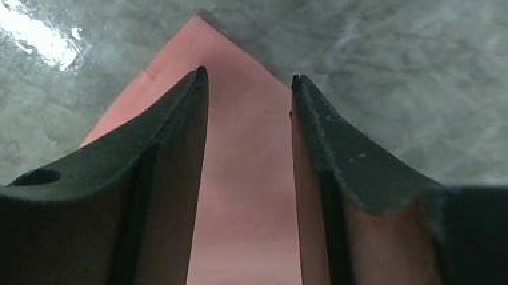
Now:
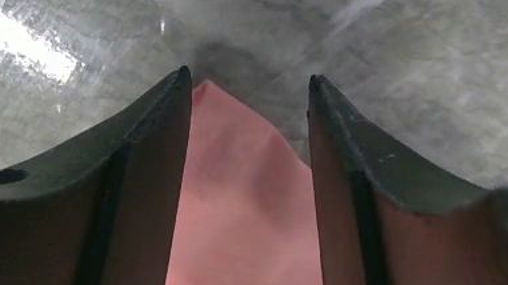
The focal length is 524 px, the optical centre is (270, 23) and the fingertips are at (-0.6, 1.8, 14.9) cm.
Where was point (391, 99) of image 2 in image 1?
[419, 36]
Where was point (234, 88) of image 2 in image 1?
[259, 15]
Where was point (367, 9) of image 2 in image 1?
out of view
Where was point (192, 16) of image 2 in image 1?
out of view
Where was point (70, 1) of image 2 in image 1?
out of view
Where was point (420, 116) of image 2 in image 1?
[448, 56]
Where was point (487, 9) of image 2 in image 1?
out of view
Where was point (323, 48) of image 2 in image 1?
out of view
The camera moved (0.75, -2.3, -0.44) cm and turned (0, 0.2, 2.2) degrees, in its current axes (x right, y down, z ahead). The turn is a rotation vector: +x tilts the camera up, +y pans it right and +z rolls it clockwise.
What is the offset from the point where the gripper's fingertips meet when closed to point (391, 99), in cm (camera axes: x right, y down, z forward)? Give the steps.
Same point in image 1: (419, 36)
Lens distortion: small
With the camera's turn undone = (419, 36) rotated by (0, -0.2, -2.2) degrees = (417, 30)
Shift in y = 30 - 99 = -69 px
Pixels from centre = 30 - 23 = 7 px
Depth = (focal length · move down - pixels from centre · move ahead) / shift = (524 · (-2.3) - 7 · (-0.44)) / (-69) = (-1205.2 - (-3.08)) / (-69) = -1202.12 / (-69) = 17.4 cm
Right of the camera = (x - centre x) · depth / focal length = (391 - 270) · 17.4 / 524 = 4.0 cm
Down from the camera = (y - centre y) · depth / focal length = (99 - 23) · 17.4 / 524 = 2.5 cm
From the fingertips = (right, down, depth) - fingertips = (4.0, 2.5, 17.4) - (-0.6, 1.8, 14.9) = (4.6, 0.7, 2.5) cm
Between the fingers? no
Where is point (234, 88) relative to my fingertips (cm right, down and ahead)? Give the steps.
Same point in image 1: (259, 15)
Lens distortion: small
With the camera's turn undone = (259, 15) rotated by (0, -0.2, -2.2) degrees = (257, 15)
Shift in y = 15 - 88 = -73 px
Pixels from centre = 15 - 23 = -8 px
Depth = (focal length · move down - pixels from centre · move ahead) / shift = (524 · (-2.3) - (-8) · (-0.44)) / (-73) = (-1205.2 - 3.52) / (-73) = -1208.72 / (-73) = 16.6 cm
Right of the camera = (x - centre x) · depth / focal length = (234 - 270) · 16.6 / 524 = -1.1 cm
Down from the camera = (y - centre y) · depth / focal length = (88 - 23) · 16.6 / 524 = 2.1 cm
From the fingertips = (right, down, depth) - fingertips = (-1.1, 2.1, 16.6) - (-0.6, 1.8, 14.9) = (-0.5, 0.3, 1.7) cm
Between the fingers? maybe
